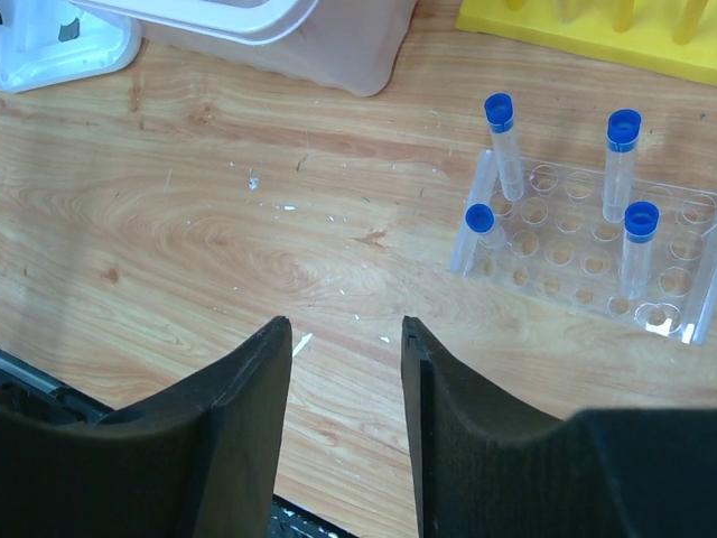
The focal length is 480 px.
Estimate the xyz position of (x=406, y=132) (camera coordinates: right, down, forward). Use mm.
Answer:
(33, -95, 336)

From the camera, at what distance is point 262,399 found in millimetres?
104

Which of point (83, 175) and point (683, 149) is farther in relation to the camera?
point (83, 175)

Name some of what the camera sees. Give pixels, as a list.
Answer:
- clear tube rack (599, 242)

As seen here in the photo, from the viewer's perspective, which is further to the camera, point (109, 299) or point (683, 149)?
point (109, 299)

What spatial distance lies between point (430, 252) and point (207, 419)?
0.263m

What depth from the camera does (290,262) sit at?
36.9 centimetres

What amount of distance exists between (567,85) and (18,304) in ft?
1.807

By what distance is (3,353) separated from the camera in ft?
1.676

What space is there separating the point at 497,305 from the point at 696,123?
151 millimetres

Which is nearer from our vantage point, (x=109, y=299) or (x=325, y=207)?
(x=325, y=207)

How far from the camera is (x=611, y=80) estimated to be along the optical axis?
0.284 metres

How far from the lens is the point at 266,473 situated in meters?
0.110

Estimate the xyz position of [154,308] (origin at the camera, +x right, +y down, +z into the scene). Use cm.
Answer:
(-17.9, 3.5, 42.4)

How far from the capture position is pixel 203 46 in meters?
0.367

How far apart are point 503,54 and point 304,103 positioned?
0.151 m

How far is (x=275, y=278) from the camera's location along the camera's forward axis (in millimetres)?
374

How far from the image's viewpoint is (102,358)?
447 mm
